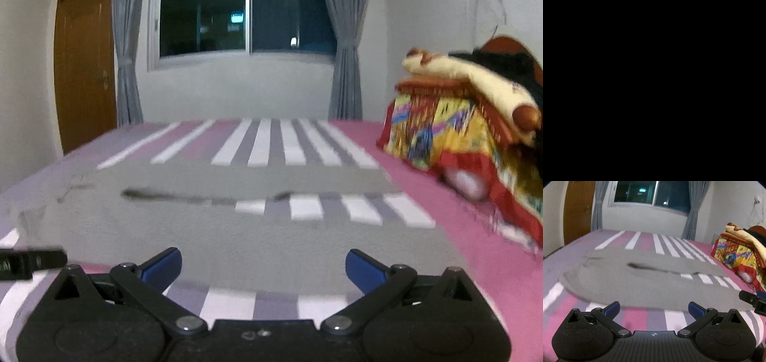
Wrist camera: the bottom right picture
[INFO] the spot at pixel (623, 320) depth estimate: 21.1 centimetres
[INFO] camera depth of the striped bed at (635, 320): 21.8 centimetres
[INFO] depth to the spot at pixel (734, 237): 65.2 centimetres
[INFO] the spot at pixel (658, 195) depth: 152.6 centimetres
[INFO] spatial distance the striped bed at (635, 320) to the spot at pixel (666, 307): 9.1 centimetres
